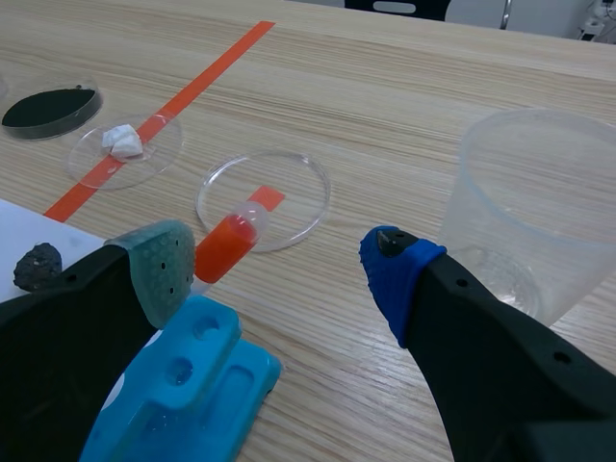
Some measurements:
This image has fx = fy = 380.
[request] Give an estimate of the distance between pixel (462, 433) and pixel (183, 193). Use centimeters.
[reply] 23.4 cm
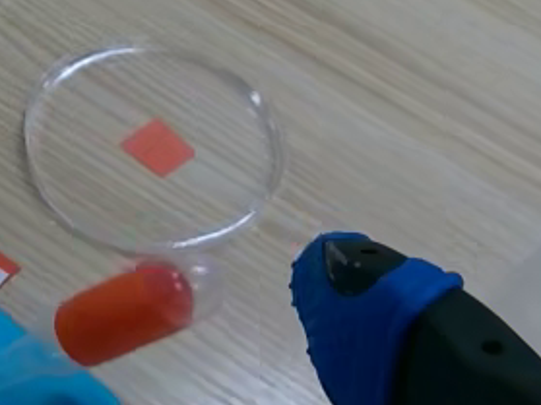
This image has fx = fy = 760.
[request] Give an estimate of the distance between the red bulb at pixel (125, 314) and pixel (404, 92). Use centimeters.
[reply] 22.3 cm
